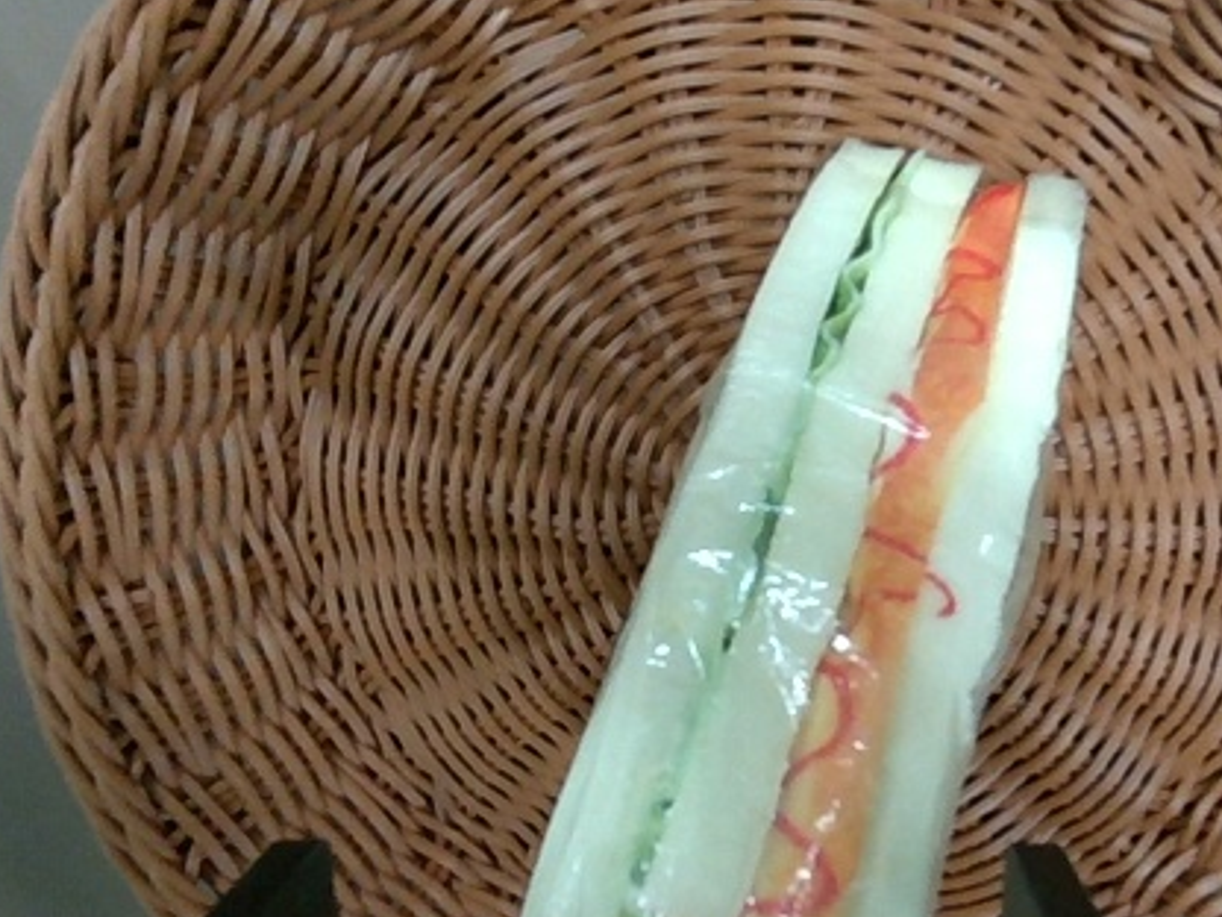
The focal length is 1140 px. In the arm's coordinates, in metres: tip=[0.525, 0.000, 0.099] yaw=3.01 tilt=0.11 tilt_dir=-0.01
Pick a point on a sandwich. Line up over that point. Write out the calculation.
Sandwich: at (829, 659)
Going straight down, the gripper lands at: (678, 859)
Offset right in the picture: about 0.022 m
Offset up in the picture: about 0.031 m
Picture right, in the arm's axes = (cos(yaw), sin(yaw)) = (cos(3.01), sin(3.01)) = (-0.991, 0.131)
Picture up, in the arm's axes = (-sin(yaw), cos(yaw)) = (-0.131, -0.991)
Move = offset right * picture right + offset up * picture up = 0.022 * (-0.991, 0.131) + 0.031 * (-0.131, -0.991) = (-0.026, -0.028) m
New position = tip + move = (0.525, 0.000) + (-0.026, -0.028) = (0.499, -0.028) m
Distance to move = sqrt((-0.026)^2 + (-0.028)^2) = 0.038 m
Lined up before the move (within 0.02 m)? 0.038 >= 0.02, so no
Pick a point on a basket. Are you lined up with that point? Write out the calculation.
Basket: at (259, 362)
Going straight down, the gripper lands at: (678, 859)
Offset right in the picture: about -0.104 m
Offset up in the picture: about 0.066 m
Picture right, in the arm's axes = (cos(yaw), sin(yaw)) = (cos(3.01), sin(3.01)) = (-0.991, 0.131)
Picture up, in the arm's axes = (-sin(yaw), cos(yaw)) = (-0.131, -0.991)
Move = offset right * picture right + offset up * picture up = -0.104 * (-0.991, 0.131) + 0.066 * (-0.131, -0.991) = (0.094, -0.079) m
New position = tip + move = (0.525, 0.000) + (0.094, -0.079) = (0.619, -0.079) m
Distance to move = sqrt(0.094^2 + (-0.079)^2) = 0.123 m
Lined up (within 0.02 m)? 0.123 >= 0.02, so no
